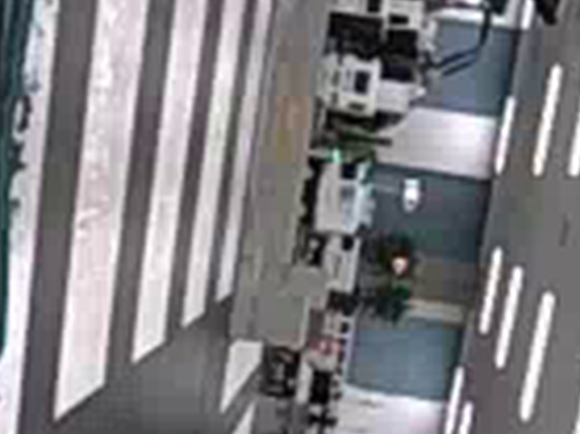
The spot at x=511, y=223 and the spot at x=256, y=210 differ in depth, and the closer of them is the spot at x=256, y=210.
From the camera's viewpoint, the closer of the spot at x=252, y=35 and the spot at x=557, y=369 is the spot at x=252, y=35.
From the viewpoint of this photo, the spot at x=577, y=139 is 8.68 m away.
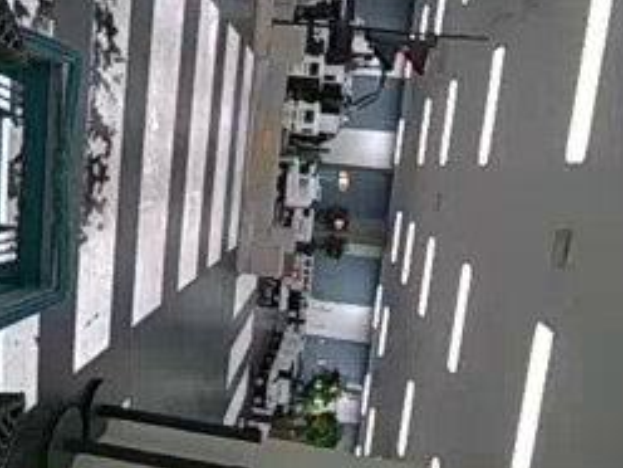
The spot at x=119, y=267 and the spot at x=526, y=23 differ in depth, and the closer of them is the spot at x=119, y=267.
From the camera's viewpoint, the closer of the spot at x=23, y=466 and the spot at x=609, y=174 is the spot at x=23, y=466.
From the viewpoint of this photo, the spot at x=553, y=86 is 4.62 m away.
